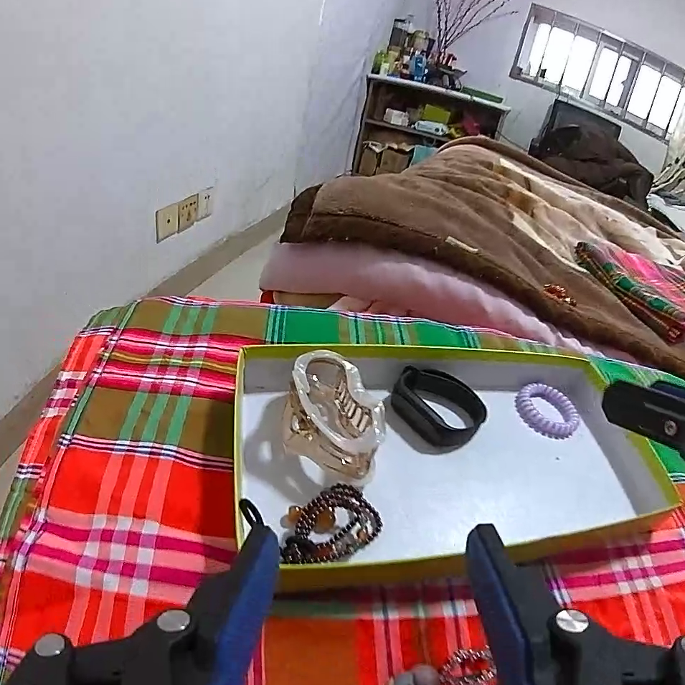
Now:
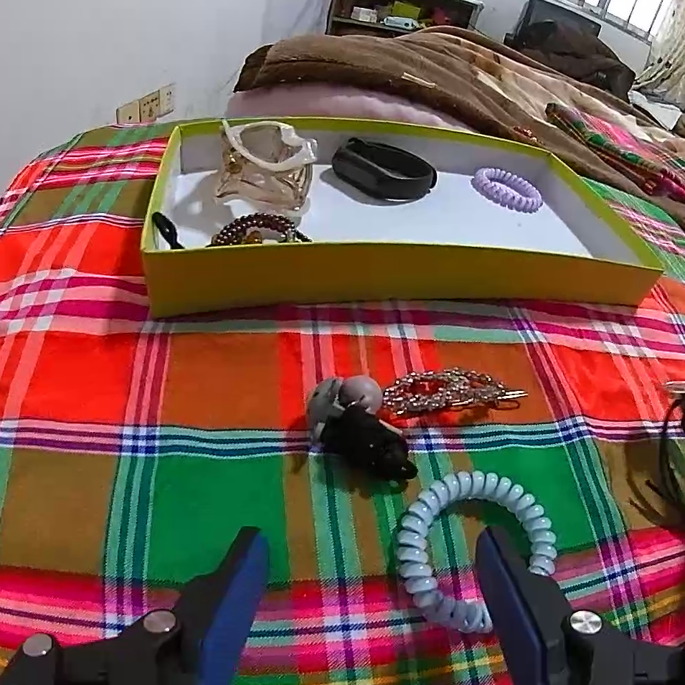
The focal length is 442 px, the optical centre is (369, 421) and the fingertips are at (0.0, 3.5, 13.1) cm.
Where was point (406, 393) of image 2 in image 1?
[456, 671]
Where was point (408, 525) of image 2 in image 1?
out of view
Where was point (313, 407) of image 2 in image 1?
out of view
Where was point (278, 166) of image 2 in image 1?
[351, 445]
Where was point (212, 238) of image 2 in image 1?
[290, 511]
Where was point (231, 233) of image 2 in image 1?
[309, 517]
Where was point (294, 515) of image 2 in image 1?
out of view
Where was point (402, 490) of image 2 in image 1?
out of view
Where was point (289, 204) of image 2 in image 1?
[357, 471]
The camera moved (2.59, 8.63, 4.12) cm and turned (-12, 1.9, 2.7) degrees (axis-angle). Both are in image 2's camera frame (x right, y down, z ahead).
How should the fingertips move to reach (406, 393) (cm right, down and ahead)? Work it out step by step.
In image 1: (456, 671)
Lens distortion: too large to triangulate
Estimated depth ≈ 16.4 cm
Right of the camera = (x - centre x) × depth / focal length = (406 - 369) × 16.4 / 442 = 1.4 cm
Down from the camera = (y - centre y) × depth / focal length = (393 - 421) × 16.4 / 442 = -1.0 cm
From the fingertips = (right, down, depth) - fingertips = (1.4, -1.0, 16.4) - (0.0, 3.5, 13.1) = (1.4, -4.5, 3.3) cm
Between the fingers? no
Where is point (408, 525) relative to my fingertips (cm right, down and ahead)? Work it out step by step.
In image 1: out of view, so can't triangulate
Estimated depth ≈ 13.1 cm
Right of the camera = (x - centre x) × depth / focal length = (408 - 369) × 13.1 / 442 = 1.2 cm
Down from the camera = (y - centre y) × depth / focal length = (525 - 421) × 13.1 / 442 = 3.1 cm
From the fingertips = (right, down, depth) - fingertips = (1.2, 3.1, 13.1) - (0.0, 3.5, 13.1) = (1.2, -0.4, 0.0) cm
Between the fingers? yes
